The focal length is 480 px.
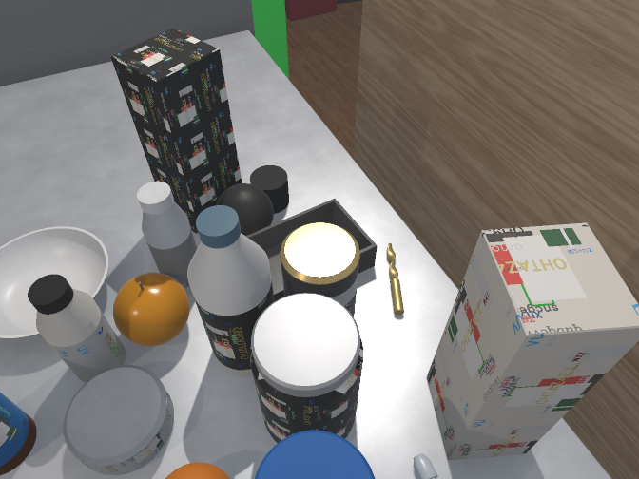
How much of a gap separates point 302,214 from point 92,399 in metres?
0.278

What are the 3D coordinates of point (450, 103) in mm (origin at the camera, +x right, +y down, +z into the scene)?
(229, -240, 848)

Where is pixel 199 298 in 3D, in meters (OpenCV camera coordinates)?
(-0.092, 0.045, 0.361)

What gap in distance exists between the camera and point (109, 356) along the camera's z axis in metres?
0.430

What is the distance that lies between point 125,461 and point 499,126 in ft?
2.223

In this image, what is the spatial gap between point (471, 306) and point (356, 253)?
0.343 feet

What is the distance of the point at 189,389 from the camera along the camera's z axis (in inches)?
17.29

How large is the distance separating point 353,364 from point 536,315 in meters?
0.120

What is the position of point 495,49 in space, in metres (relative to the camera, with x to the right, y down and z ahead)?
(0.258, -0.278, 0.709)

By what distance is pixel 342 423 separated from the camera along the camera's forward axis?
36.8cm

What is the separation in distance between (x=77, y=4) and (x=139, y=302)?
0.598 metres

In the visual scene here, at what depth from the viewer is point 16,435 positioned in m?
0.382

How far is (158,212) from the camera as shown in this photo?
422 millimetres

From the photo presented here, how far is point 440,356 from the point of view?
397mm

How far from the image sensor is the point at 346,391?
1.065 feet

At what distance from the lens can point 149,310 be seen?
0.425m

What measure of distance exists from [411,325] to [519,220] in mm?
395

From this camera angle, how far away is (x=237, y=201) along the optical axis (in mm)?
512
